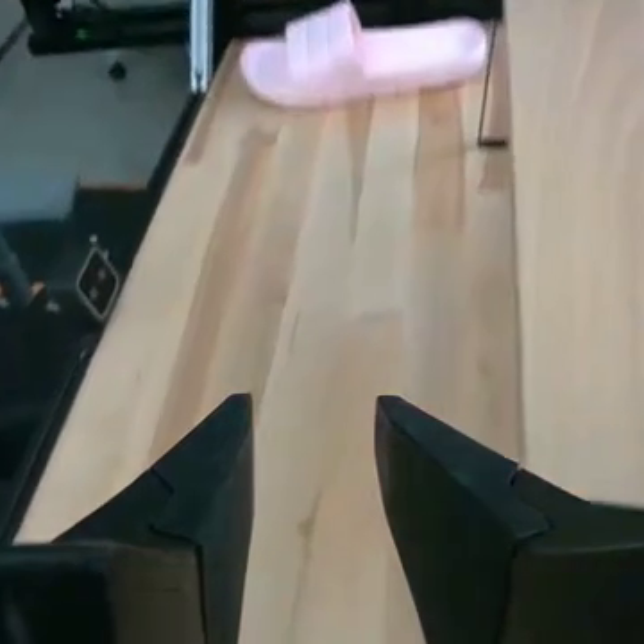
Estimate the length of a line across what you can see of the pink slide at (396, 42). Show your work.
Real span ≈ 25.0 cm
Endpoints: (242, 68), (482, 28)
Span in pixels = sqrt((482 - 242)^2 + (68 - 28)^2) = 243 px
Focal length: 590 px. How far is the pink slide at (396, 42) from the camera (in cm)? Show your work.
Distance from the camera = focal length * real span / span in pixels = 590 * 25.0 / 243 = 60.7 cm
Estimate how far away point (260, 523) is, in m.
0.349
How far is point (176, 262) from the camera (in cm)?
49.7
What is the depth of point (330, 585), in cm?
32.1
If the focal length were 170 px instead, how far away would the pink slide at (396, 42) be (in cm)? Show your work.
Distance from the camera = focal length * real span / span in pixels = 170 * 25.0 / 243 = 17.5 cm
